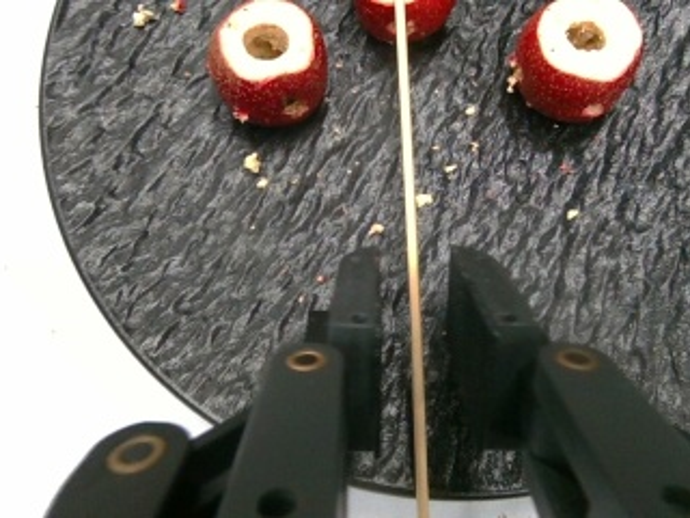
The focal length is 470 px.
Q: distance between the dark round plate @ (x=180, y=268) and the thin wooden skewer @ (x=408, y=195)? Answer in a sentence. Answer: distance from the dark round plate @ (x=180, y=268) to the thin wooden skewer @ (x=408, y=195) is roughly 0.060 m
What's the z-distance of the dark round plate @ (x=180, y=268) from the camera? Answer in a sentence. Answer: Seen from the camera, the dark round plate @ (x=180, y=268) lies at a depth of 0.116 m.
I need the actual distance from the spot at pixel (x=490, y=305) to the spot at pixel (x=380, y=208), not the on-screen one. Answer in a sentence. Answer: The actual distance between the spot at pixel (x=490, y=305) and the spot at pixel (x=380, y=208) is close to 0.055 m.
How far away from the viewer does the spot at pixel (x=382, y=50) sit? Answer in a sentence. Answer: The distance from the camera to the spot at pixel (x=382, y=50) is 0.134 m.
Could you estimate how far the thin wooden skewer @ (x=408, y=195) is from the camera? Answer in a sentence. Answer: Looking through the camera, the thin wooden skewer @ (x=408, y=195) is about 0.121 m away.
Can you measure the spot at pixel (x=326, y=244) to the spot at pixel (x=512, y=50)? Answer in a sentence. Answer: The distance of the spot at pixel (x=326, y=244) from the spot at pixel (x=512, y=50) is about 0.078 m.
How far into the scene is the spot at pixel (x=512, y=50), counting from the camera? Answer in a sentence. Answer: The spot at pixel (x=512, y=50) is at a depth of 0.133 m.
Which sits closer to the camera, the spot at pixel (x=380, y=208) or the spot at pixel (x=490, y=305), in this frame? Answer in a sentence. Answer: Between the spot at pixel (x=380, y=208) and the spot at pixel (x=490, y=305), the one more in the foreground is the spot at pixel (x=490, y=305).
